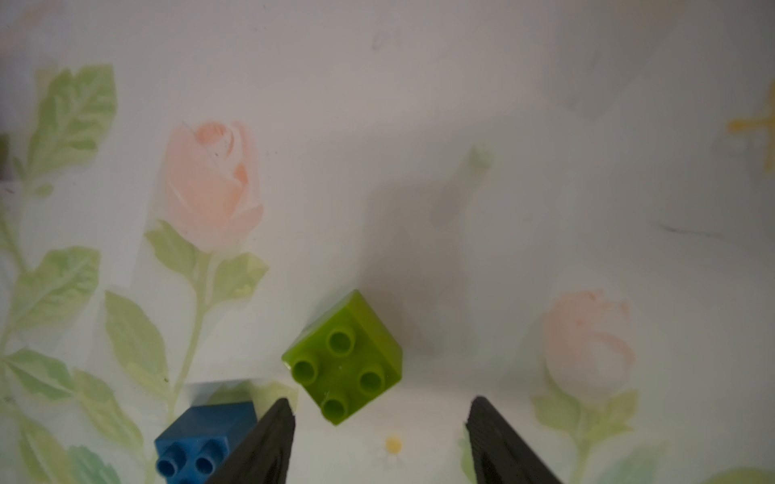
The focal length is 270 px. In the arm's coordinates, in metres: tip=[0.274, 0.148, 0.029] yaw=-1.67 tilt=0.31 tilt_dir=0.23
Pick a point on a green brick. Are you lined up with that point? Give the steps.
Green brick: pixel (343, 358)
Where the gripper would land: (387, 369)
Gap right in the picture: about -0.014 m
Gap up in the picture: about 0.016 m
Picture right, in the arm's axes = (cos(yaw), sin(yaw)) = (cos(-1.67), sin(-1.67)) = (-0.099, -0.995)
Picture up, in the arm's axes = (-sin(yaw), cos(yaw)) = (0.995, -0.099)
Move = gap right * picture right + gap up * picture up = -0.014 * (-0.099, -0.995) + 0.016 * (0.995, -0.099) = (0.017, 0.012) m
Goal = tip + move = (0.274, 0.148) + (0.017, 0.012) = (0.291, 0.160) m
Length of the move = sqrt(0.017^2 + 0.012^2) = 0.021 m
Lined up (within 0.02 m)? 0.021 >= 0.02, so no
